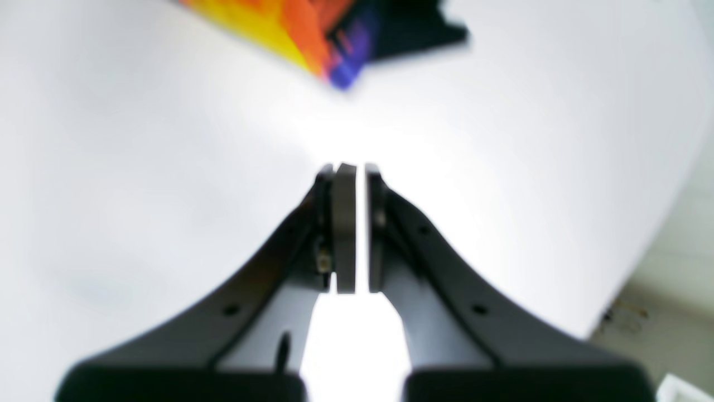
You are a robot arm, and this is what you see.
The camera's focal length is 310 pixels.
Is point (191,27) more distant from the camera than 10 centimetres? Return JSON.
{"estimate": true}
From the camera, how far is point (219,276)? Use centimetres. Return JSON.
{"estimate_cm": 22.1}
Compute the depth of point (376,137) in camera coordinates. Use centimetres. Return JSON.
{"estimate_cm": 25.3}
